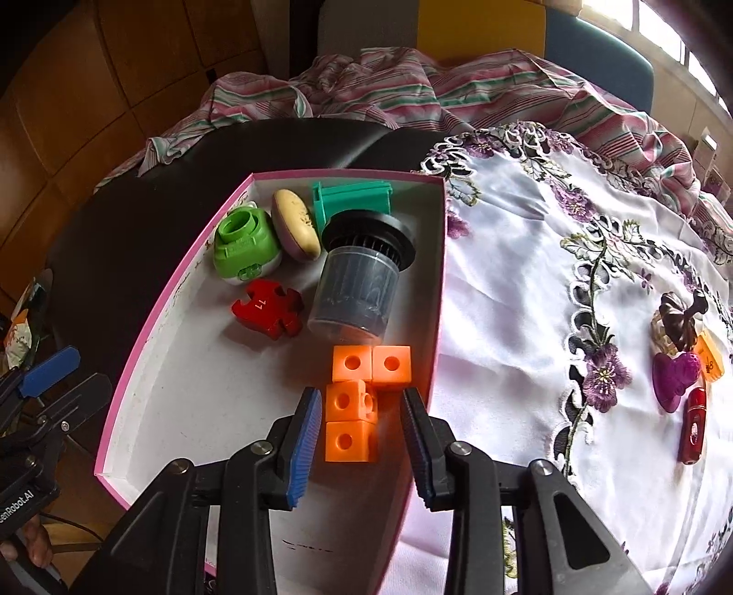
<question>Taking the surface at (363, 370) as the closer one, how much farther is the surface at (227, 179)?</question>
<answer>17.6 cm</answer>
<question>Which one is more distant from the lens: the orange blocks located at (362, 402) or the surface at (388, 396)?</question>
<answer>The surface at (388, 396)</answer>
<question>Of the surface at (209, 233) and the surface at (344, 353), is the latter farther from the camera?</question>
<answer>No</answer>
